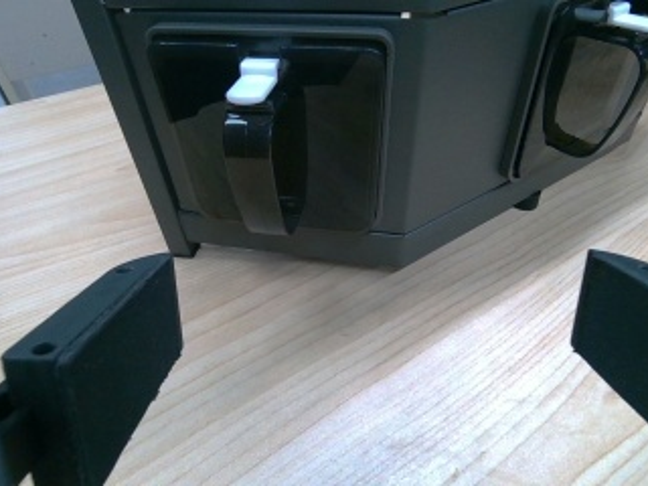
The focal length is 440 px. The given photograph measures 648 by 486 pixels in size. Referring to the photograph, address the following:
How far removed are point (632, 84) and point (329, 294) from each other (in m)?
0.138

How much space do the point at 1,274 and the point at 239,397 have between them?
5.41 inches

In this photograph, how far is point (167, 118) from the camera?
0.499ft

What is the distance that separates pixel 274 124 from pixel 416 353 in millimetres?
93

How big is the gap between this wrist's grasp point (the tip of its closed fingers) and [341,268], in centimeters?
8.1

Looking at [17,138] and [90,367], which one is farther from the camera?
[17,138]

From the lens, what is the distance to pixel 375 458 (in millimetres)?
129

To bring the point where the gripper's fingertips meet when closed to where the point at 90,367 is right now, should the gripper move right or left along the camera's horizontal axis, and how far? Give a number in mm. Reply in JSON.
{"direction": "left", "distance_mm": 45}

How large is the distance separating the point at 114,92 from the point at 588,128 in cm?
18.4

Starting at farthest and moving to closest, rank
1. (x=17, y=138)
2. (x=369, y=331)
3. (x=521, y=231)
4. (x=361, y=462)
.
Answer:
(x=17, y=138) → (x=521, y=231) → (x=369, y=331) → (x=361, y=462)

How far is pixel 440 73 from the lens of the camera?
0.131 meters

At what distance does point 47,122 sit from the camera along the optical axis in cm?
34.5

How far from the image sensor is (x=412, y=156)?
0.476ft

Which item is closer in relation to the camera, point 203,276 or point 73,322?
point 73,322

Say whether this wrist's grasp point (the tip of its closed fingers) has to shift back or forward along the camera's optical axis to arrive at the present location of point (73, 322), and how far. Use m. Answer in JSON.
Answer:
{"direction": "back", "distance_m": 0.045}

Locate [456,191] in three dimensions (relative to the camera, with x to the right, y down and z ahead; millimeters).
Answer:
(52, -20, 173)

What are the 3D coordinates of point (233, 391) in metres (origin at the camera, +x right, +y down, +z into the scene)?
(-0.030, 0.050, 0.148)

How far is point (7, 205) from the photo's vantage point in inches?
9.81

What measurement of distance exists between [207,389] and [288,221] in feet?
0.208

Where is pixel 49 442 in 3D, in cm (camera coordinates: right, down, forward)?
(-3.8, 2.8, 6.1)

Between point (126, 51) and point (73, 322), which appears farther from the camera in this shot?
point (126, 51)

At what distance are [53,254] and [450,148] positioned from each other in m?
0.188

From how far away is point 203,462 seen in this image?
0.426 ft

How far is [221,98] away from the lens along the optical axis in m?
0.134

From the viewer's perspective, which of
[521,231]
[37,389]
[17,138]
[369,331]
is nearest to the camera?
[37,389]

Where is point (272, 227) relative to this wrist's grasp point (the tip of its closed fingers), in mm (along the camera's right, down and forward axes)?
(-27, -12, 28)

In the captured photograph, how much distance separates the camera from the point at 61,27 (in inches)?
53.79
